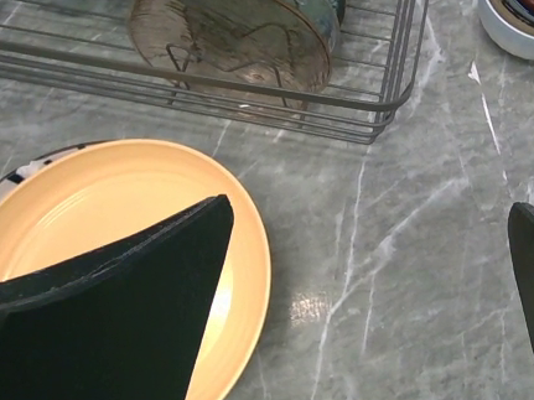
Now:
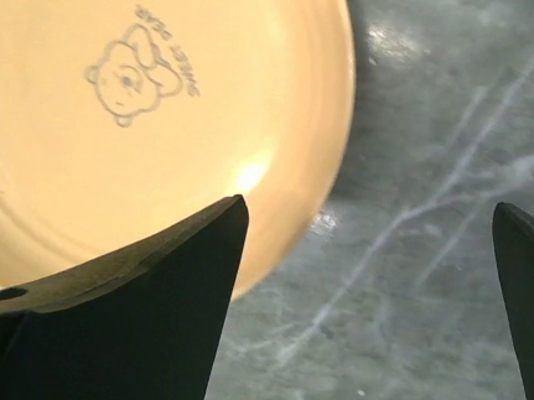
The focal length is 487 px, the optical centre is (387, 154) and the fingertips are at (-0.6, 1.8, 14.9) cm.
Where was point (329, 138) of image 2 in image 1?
[260, 278]
